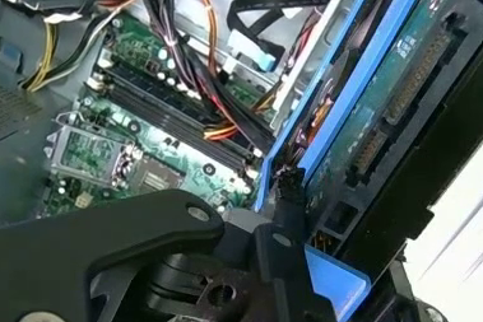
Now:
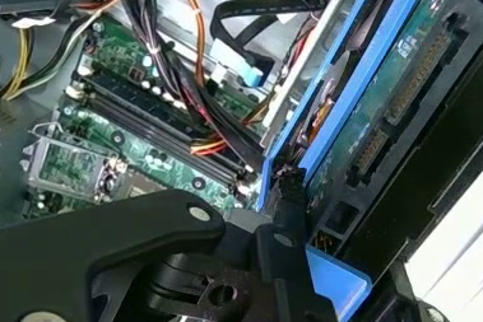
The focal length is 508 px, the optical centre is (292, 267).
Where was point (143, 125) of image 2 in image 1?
[158, 114]
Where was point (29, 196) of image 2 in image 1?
[50, 183]
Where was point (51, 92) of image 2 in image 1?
[72, 84]
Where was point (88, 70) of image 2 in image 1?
[108, 63]
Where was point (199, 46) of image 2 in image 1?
[211, 40]
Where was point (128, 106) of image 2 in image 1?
[144, 96]
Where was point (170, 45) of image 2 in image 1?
[185, 38]
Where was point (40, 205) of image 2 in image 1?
[60, 190]
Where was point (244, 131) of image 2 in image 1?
[253, 117]
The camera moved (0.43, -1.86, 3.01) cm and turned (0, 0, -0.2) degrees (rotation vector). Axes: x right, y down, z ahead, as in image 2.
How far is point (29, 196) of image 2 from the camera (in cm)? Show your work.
Same point in image 1: (50, 183)
Lens distortion: small
With the camera's turn undone = (50, 183) rotated by (0, 0, 0.2) degrees = (50, 182)
Shift in x = 50 − 29 = 21 px
Pixels from centre = 50 − 292 = -242 px
Depth = (focal length × move right − pixels from centre × move ahead) / shift = (508 × 0.43 − (-242) × 3.01) / 21 = (218.44 − (-728.42)) / 21 = 946.86 / 21 = 45.1 cm
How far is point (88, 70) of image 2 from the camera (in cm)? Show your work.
Same point in image 1: (108, 63)
Lens distortion: small
With the camera's turn undone = (108, 63) rotated by (0, 0, 0.2) degrees = (109, 62)
Shift in x = 109 − 88 = 21 px
Pixels from centre = 109 − 292 = -183 px
Depth = (focal length × move right − pixels from centre × move ahead) / shift = (508 × 0.43 − (-183) × 3.01) / 21 = (218.44 − (-550.83)) / 21 = 769.27 / 21 = 36.6 cm
